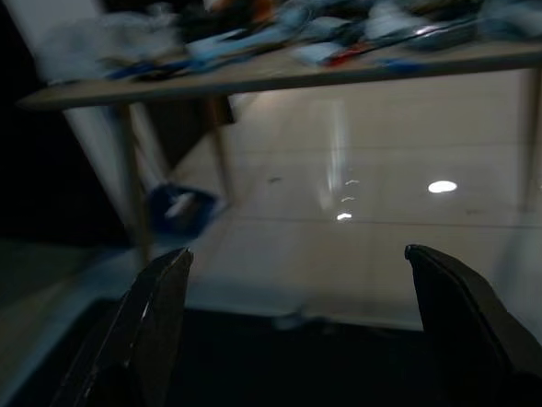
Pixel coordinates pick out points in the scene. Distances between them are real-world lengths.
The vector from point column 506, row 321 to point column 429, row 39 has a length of 21.9 inches.
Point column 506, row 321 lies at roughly 2.9 inches from the camera.
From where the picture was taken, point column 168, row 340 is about 3.4 inches away.
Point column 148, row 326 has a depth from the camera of 3.0 inches.
